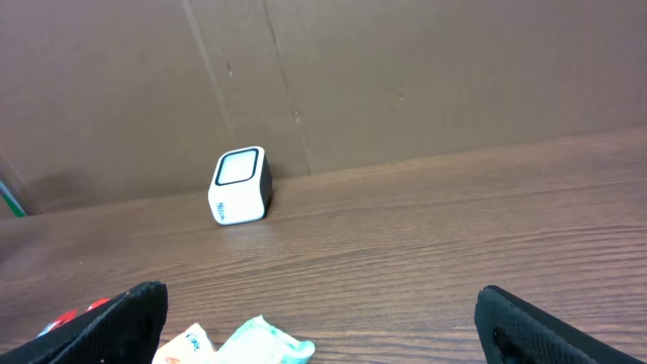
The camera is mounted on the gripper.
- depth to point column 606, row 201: 37.9 centimeters
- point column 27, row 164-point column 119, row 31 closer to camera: point column 119, row 31
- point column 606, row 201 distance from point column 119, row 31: 80.5 centimeters
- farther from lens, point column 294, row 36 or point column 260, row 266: point column 294, row 36
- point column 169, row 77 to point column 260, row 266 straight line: 43.0 centimeters
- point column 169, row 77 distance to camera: 63.0 centimeters
